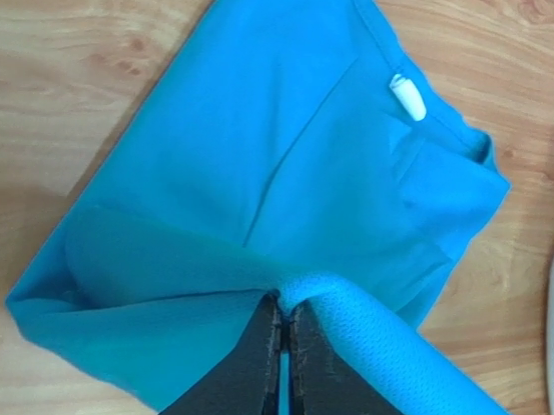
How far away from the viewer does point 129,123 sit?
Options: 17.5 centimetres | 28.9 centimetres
28.9 centimetres

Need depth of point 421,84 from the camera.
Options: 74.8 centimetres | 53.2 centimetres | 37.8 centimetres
37.8 centimetres

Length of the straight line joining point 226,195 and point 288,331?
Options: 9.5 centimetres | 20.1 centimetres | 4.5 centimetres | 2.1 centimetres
20.1 centimetres

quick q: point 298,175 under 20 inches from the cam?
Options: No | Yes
Yes

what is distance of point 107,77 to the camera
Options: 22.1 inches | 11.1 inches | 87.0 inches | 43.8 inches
11.1 inches

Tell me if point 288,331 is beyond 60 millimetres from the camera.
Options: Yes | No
Yes

